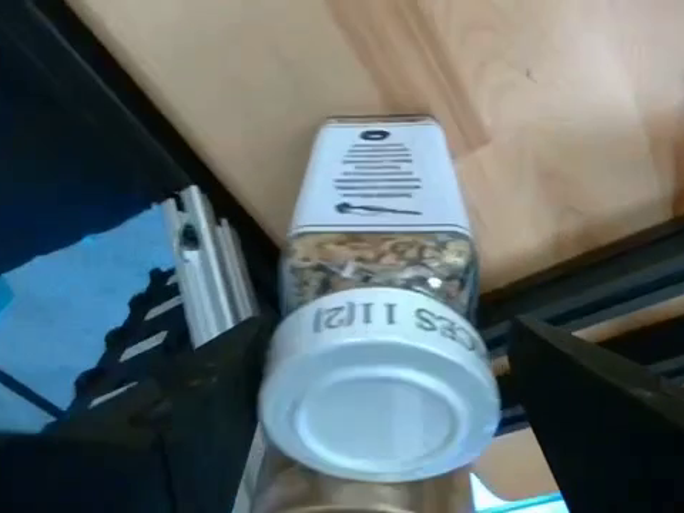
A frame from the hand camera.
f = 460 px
Estimate the distance that separates pixel (603, 111) and the white-capped jar near (378, 342).
Straight line: 5.1 inches.
Looking at this photo, what's the depth of the white-capped jar near (378, 342)?
Its depth is about 3.1 inches.
I want to know how far pixel (639, 29) is from pixel (298, 278).
That's roughly 5.2 inches.
How far back from the lens is pixel (599, 153)?
Looks like 6.4 inches.
For this image, is pixel (639, 29) less than 3 inches away from the camera? Write 1 for yes and 0 for no.
0
With pixel (599, 73) as zero, what's the depth of pixel (482, 304)?
2.3 inches.
For this image, determine the depth of pixel (603, 111).
Its depth is about 6.1 inches.
